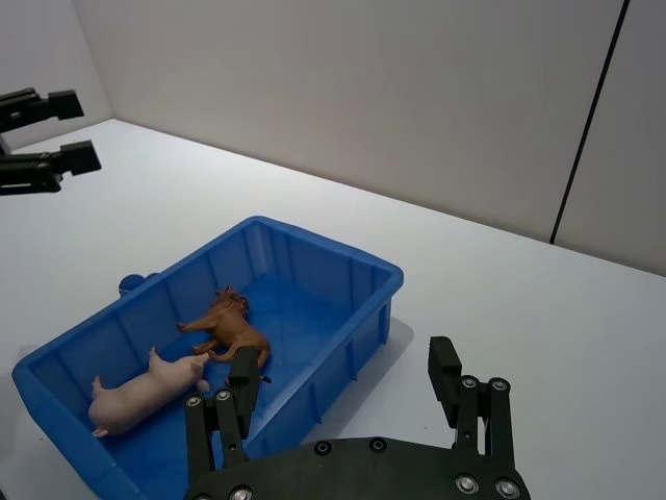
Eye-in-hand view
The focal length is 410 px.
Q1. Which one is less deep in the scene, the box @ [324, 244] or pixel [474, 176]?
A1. The box @ [324, 244]

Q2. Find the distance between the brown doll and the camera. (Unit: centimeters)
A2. ~35.3 cm

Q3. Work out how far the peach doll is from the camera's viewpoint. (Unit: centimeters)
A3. ~30.3 cm

